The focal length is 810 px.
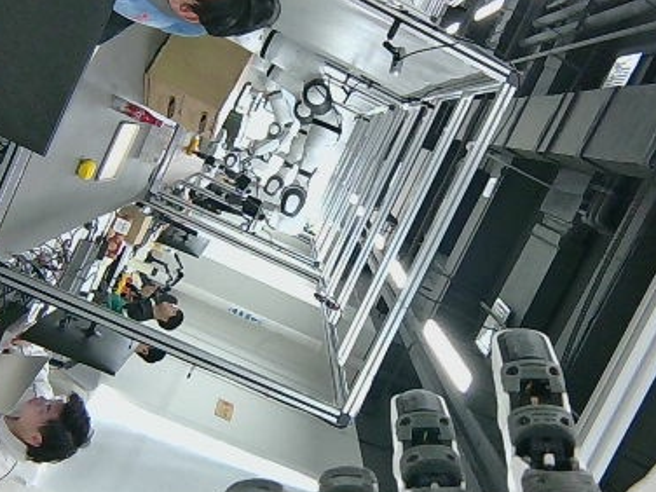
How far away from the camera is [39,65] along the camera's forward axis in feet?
2.789

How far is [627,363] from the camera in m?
0.657

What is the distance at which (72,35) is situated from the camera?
845 millimetres

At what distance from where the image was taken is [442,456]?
0.693 feet

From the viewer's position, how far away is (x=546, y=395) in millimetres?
205

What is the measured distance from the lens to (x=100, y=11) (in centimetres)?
84.0

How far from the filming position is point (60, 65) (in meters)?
0.849
